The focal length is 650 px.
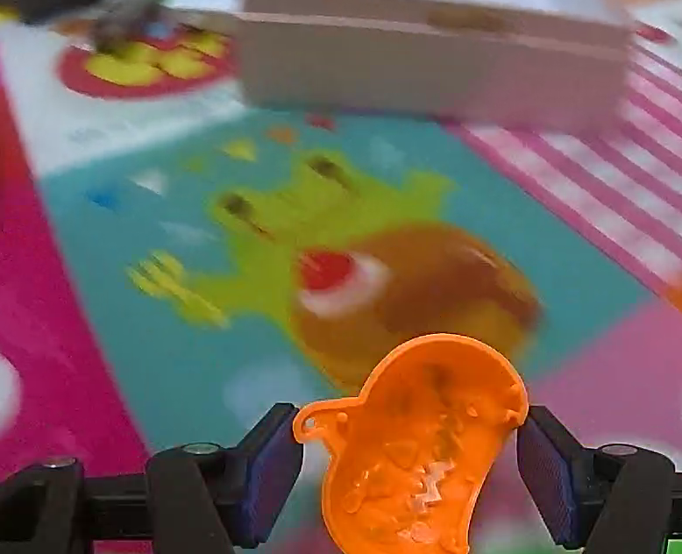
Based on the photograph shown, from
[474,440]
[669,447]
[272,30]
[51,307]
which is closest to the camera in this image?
[474,440]

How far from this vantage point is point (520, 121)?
0.323 m

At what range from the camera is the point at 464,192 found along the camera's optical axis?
11.28 inches

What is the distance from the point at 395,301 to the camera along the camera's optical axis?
0.787ft

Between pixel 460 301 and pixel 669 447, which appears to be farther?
pixel 460 301

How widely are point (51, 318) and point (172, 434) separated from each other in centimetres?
7.1

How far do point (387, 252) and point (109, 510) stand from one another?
0.604 feet

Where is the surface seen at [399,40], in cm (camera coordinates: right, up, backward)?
(2.6, 11.2, -29.4)

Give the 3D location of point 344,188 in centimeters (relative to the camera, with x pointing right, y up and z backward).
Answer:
(0.2, 3.9, -28.4)

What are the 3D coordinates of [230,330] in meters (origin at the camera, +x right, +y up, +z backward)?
(-0.040, -0.019, -0.231)

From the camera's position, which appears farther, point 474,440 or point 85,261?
point 85,261

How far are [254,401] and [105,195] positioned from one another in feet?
0.411

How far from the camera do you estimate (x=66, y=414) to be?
20.5 cm

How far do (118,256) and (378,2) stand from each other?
6.34 inches

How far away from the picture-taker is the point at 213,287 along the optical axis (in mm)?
244

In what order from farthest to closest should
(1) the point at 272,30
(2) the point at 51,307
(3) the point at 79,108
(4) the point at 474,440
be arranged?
(3) the point at 79,108 → (1) the point at 272,30 → (2) the point at 51,307 → (4) the point at 474,440

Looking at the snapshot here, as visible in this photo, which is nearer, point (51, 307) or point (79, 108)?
point (51, 307)

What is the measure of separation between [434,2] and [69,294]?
0.203 meters

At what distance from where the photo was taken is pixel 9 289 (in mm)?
237

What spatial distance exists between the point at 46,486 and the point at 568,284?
0.699 ft

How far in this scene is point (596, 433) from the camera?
202 mm

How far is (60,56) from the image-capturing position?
356mm

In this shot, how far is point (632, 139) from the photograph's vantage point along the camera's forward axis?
325 mm
